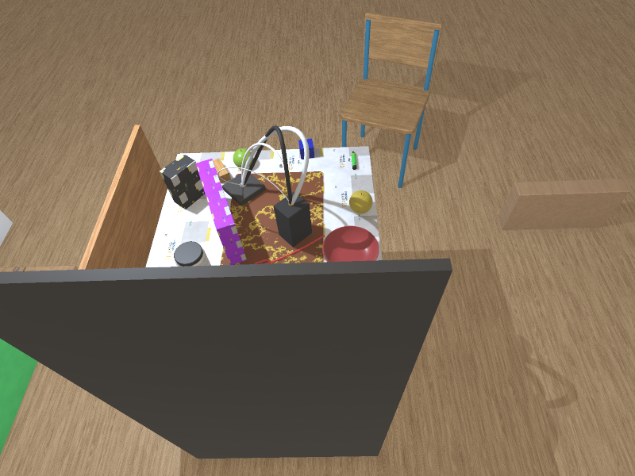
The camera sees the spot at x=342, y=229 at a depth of 134 centimeters.
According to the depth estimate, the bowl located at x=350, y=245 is 134 centimeters from the camera.
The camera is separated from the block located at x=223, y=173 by 151 centimeters.
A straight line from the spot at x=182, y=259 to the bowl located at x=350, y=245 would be 51 centimeters long.
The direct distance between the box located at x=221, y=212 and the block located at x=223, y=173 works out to 35 centimeters.
